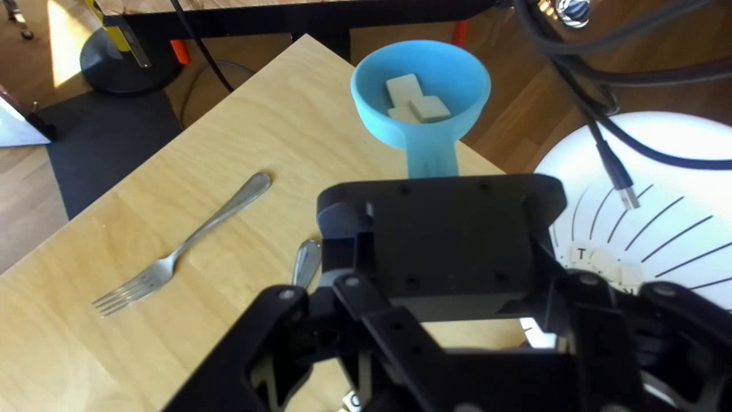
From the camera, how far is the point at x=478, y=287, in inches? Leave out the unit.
5.5
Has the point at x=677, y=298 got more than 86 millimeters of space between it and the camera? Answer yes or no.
Yes
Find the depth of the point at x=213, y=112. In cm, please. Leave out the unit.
51.9
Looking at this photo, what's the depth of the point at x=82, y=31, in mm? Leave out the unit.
1528
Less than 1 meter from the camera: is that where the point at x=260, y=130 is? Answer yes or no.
Yes
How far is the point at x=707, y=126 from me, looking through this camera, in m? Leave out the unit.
0.331
